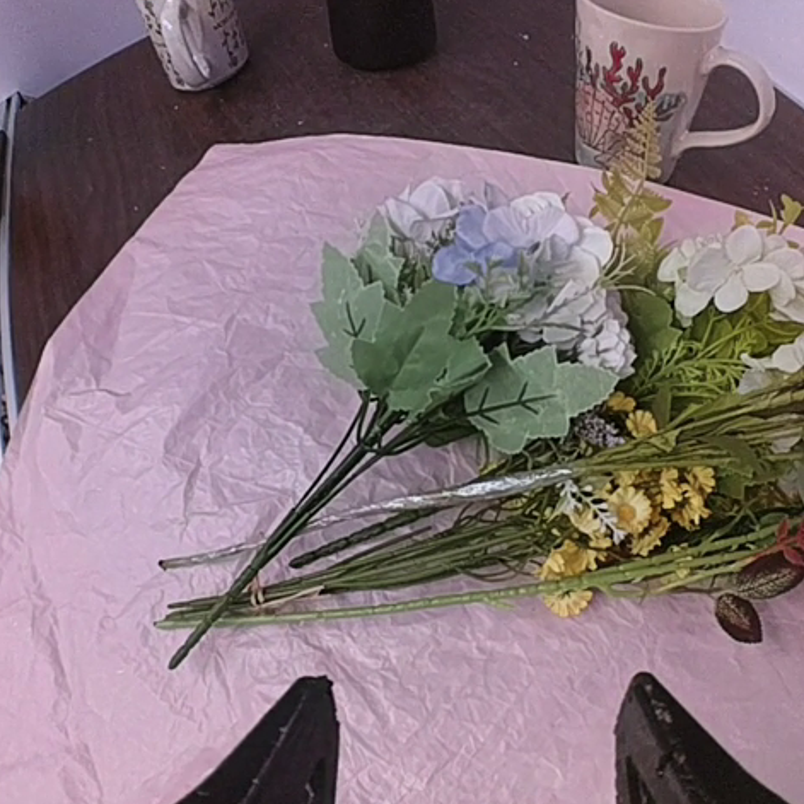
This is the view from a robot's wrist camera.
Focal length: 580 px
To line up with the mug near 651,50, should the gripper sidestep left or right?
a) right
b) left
a
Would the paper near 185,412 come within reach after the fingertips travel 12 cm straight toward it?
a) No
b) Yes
a
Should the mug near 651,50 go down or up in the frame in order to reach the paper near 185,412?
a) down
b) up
a
